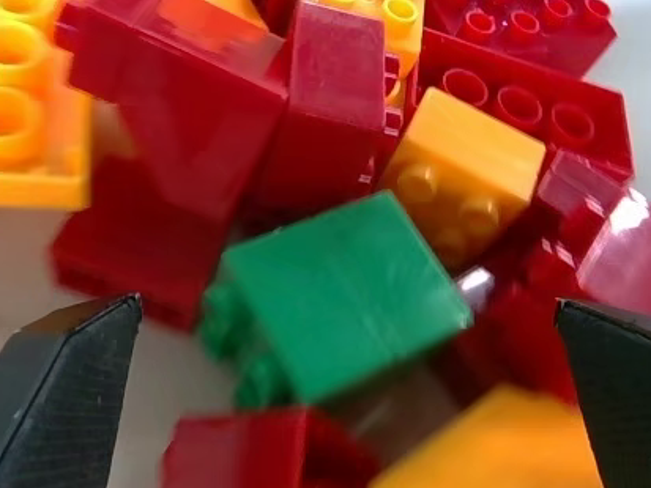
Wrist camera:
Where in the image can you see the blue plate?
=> There isn't a blue plate in this view.
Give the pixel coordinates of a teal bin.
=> I can't find the teal bin in this picture.
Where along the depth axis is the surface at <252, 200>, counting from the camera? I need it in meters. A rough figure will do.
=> 0.13m
